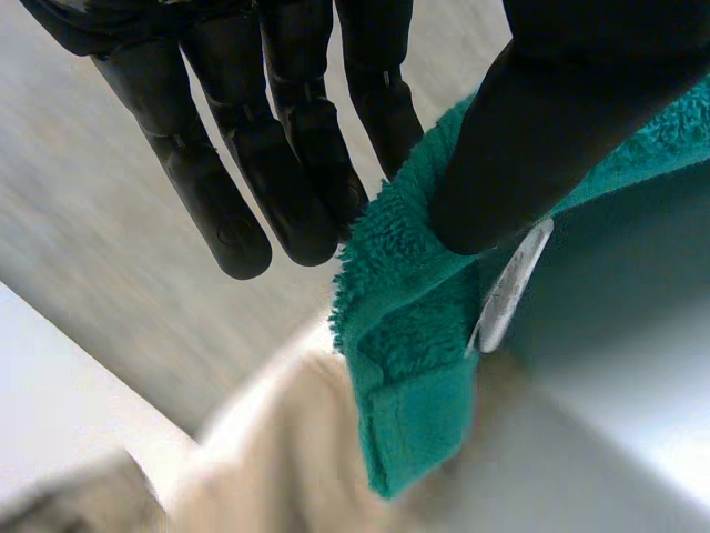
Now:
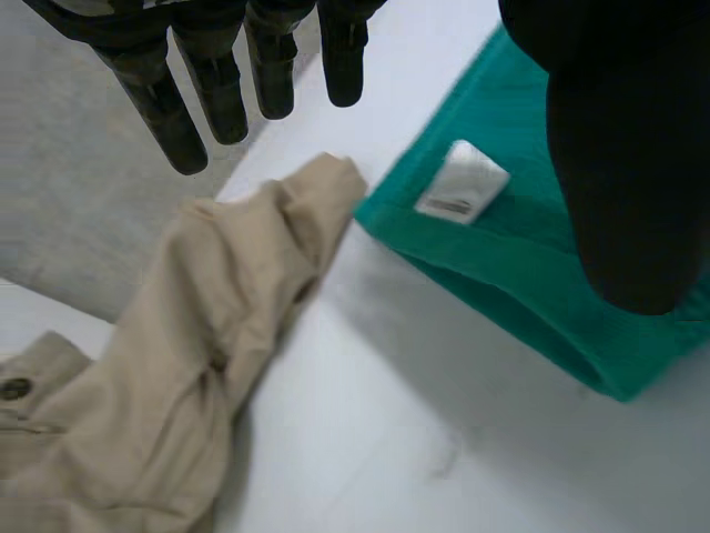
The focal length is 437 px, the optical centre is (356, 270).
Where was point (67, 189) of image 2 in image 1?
[182, 289]
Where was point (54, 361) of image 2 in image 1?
[119, 496]
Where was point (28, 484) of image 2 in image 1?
out of view
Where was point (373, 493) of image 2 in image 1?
out of view
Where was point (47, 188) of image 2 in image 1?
[166, 285]
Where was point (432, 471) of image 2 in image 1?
out of view
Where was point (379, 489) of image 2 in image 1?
out of view
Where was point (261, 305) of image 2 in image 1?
[373, 512]
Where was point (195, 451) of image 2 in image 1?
out of view
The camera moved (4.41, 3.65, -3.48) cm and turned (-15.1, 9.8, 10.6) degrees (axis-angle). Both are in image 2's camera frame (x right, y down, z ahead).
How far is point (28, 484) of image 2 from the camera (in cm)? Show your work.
Match in image 1: out of view, so can't triangulate
Estimated depth ≈ 20.8 cm
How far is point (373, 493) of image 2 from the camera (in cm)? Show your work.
Match in image 1: out of view, so can't triangulate
Estimated depth ≈ 17.3 cm
